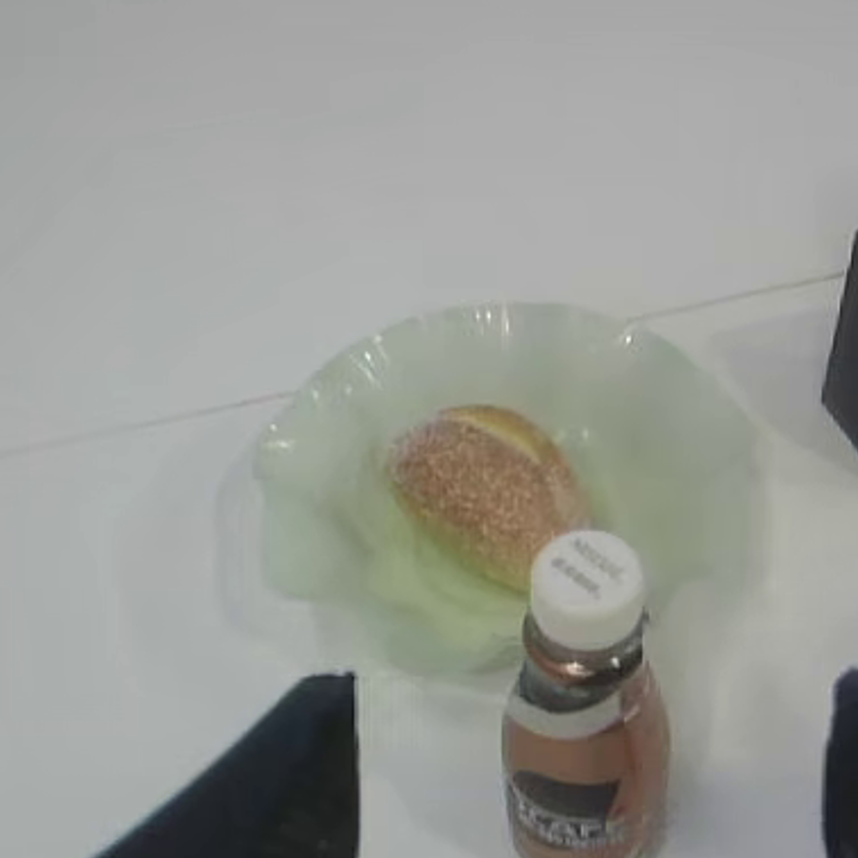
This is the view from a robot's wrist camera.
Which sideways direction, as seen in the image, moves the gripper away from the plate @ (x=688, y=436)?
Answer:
left
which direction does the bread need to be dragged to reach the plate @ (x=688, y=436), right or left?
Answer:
right
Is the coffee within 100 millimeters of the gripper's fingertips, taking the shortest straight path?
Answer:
no
